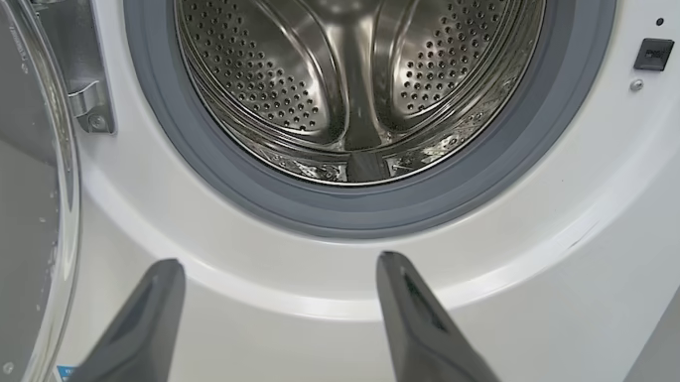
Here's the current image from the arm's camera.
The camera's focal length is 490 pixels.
Query: Give the depth of the surface at <261, 188> relative to the camera. Use a full sentence.
Result: The camera sees the surface at <261, 188> at a depth of 15.4 in.
Query: From this vantage point, how far off is the surface at <573, 108>? Use a full sentence.
Result: In camera coordinates, the surface at <573, 108> has a depth of 14.4 in.
Query: Which sits in front relative to the camera, the surface at <429, 205> or the surface at <587, 8>? Use a full sentence.
Result: From the camera's viewpoint, the closer of the surface at <429, 205> and the surface at <587, 8> is the surface at <587, 8>.
